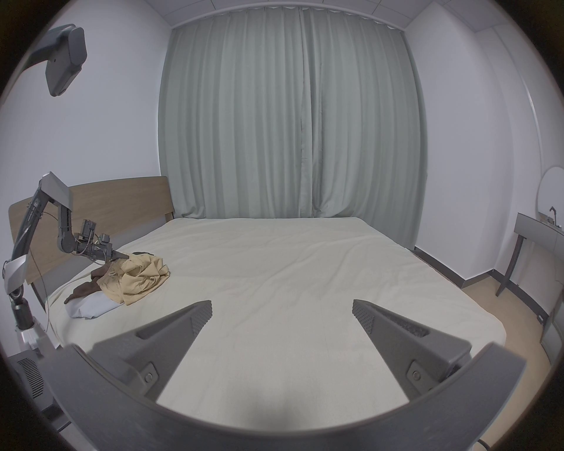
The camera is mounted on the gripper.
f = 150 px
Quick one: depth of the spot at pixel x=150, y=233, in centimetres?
104.1

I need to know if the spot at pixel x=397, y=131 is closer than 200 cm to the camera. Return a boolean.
true

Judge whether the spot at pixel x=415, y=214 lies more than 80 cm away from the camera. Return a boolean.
true

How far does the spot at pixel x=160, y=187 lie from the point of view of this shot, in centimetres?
124.6

